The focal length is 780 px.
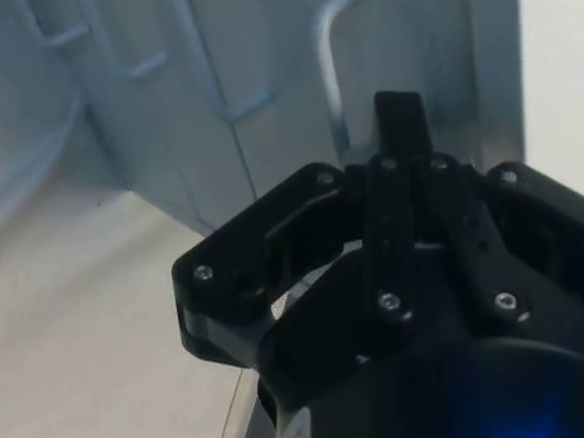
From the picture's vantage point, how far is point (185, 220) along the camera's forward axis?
1.651ft

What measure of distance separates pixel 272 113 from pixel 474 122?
0.113 meters

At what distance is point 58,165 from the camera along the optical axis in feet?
1.682

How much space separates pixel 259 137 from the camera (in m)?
0.352

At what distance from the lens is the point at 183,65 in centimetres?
36.5

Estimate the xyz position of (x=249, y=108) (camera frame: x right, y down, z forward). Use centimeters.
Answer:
(-1.8, -4.8, 33.6)

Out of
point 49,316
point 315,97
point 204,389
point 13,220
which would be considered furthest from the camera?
point 204,389

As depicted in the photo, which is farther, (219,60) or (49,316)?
(49,316)

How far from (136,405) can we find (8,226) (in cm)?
20.7

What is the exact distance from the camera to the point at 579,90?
23.0cm

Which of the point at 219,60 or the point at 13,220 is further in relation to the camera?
the point at 13,220

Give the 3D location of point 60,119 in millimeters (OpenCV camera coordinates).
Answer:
(-148, -63, 503)

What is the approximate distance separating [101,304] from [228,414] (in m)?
0.204

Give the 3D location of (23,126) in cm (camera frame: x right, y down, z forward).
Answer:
(-16.6, -5.7, 48.9)

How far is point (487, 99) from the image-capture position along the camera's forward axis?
225mm

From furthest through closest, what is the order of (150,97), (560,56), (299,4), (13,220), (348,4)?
(13,220) → (150,97) → (299,4) → (348,4) → (560,56)

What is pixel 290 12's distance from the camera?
27.7 cm

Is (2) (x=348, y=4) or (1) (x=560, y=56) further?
(2) (x=348, y=4)

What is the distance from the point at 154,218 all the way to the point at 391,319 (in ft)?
1.501

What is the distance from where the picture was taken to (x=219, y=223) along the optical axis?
0.456m

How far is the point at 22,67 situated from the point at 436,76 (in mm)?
317

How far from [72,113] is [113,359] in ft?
0.661

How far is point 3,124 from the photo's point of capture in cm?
48.0
